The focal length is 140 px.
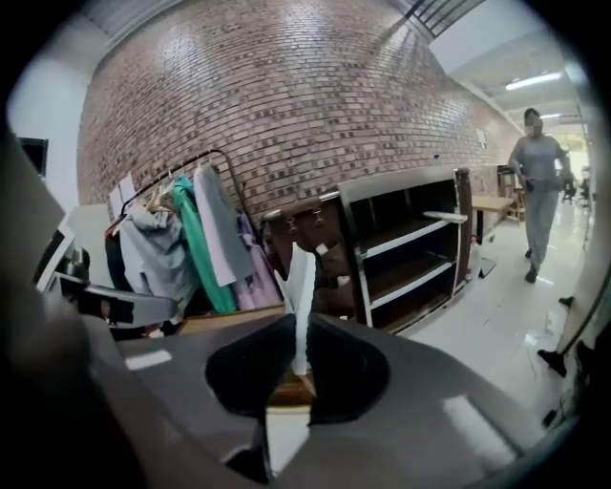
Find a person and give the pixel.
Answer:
[537, 181]

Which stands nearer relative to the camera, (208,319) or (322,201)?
(322,201)

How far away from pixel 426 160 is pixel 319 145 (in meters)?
1.063

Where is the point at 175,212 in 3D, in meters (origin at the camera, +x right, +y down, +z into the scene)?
(-0.990, -0.236, 0.862)

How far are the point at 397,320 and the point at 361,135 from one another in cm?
137.8

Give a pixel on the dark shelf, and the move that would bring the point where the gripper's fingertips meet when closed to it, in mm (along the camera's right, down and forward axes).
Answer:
(410, 239), offset (528, -74, 518)

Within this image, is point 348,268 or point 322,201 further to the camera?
point 348,268

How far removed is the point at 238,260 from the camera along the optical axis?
565mm

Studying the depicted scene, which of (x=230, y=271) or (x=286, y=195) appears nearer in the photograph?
(x=230, y=271)

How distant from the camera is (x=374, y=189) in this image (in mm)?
511

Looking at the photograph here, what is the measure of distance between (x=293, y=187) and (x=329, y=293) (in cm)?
73.0

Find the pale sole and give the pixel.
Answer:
[301,296]

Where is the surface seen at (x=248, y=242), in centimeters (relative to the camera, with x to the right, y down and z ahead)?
(-28.0, -0.7, 68.3)

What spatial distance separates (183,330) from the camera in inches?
22.05

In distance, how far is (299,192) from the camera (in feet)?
3.199

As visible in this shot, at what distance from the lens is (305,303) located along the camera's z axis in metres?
0.104

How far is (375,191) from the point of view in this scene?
20.18 inches

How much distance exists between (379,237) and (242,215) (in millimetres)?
747

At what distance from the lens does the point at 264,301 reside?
2.345ft

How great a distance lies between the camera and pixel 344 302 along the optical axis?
25.05 inches
